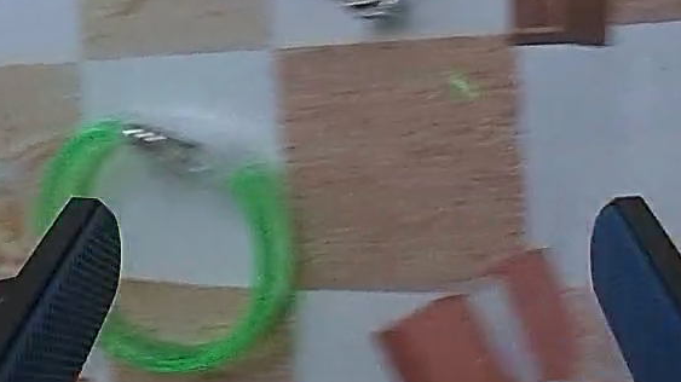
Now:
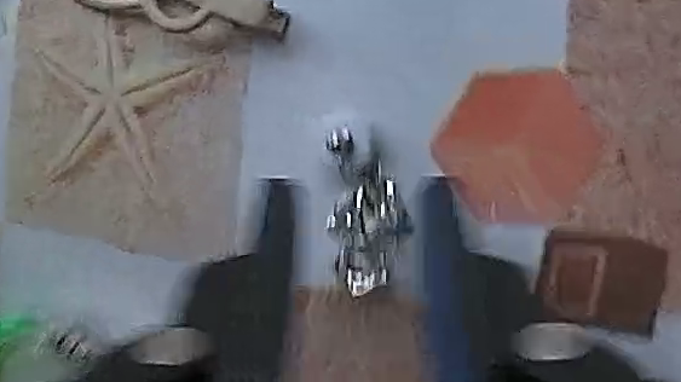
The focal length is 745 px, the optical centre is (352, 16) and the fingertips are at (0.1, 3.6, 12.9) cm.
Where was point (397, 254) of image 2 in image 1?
out of view
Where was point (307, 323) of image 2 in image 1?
[332, 77]
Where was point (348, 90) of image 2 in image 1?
out of view
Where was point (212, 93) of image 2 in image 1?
out of view
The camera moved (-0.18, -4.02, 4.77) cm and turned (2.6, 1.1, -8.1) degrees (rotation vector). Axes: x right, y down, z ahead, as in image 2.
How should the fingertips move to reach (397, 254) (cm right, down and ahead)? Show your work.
Same point in image 1: out of view, so can't triangulate
Depth ≈ 14.4 cm
Right of the camera ≈ 0.9 cm
Down from the camera ≈ 4.8 cm
Offset = (right, down, depth) − fingertips = (0.9, 4.8, 14.4) − (0.1, 3.6, 12.9) = (0.8, 1.2, 1.5) cm
Would the fingertips close on that exact spot? maybe
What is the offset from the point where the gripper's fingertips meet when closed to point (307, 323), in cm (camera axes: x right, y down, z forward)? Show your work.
Same point in image 1: (332, 77)
Lens distortion: too large to triangulate
Depth ≈ 14.7 cm
Right of the camera ≈ -0.9 cm
Down from the camera ≈ 6.5 cm
Offset = (right, down, depth) − fingertips = (-0.9, 6.5, 14.7) − (0.1, 3.6, 12.9) = (-1.0, 2.9, 1.8) cm
Would the fingertips close on that exact spot? no
